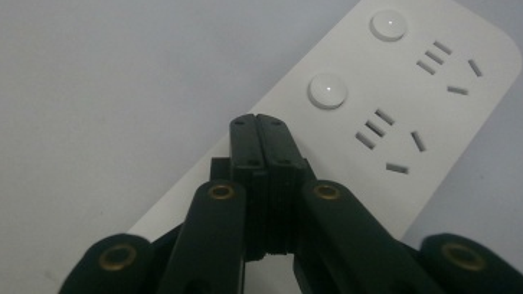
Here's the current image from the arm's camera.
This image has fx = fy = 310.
Euclidean the white plastic power strip @ 383,103–the round switch button @ 388,22 (cm) = 4
